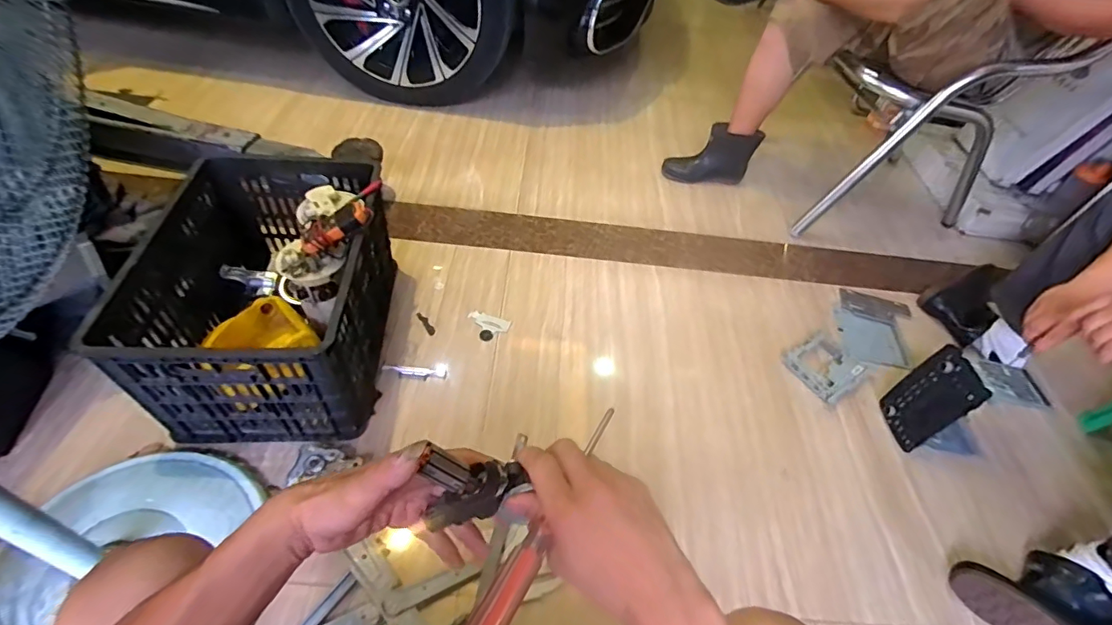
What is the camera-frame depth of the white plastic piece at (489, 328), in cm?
114.9
